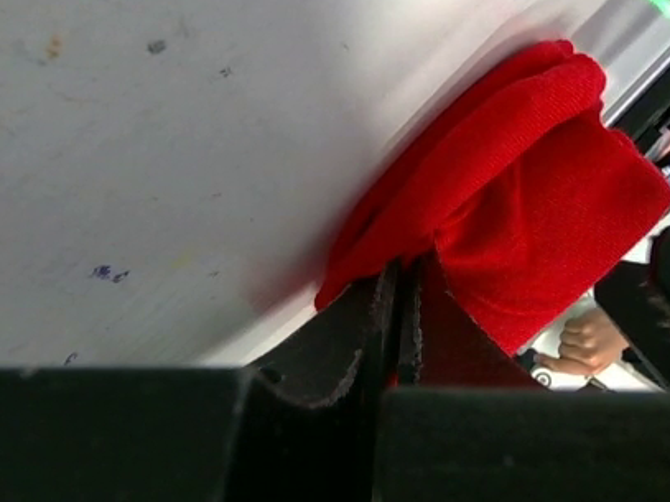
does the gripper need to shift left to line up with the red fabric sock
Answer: No.
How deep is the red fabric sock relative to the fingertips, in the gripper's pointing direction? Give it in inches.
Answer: 0.4
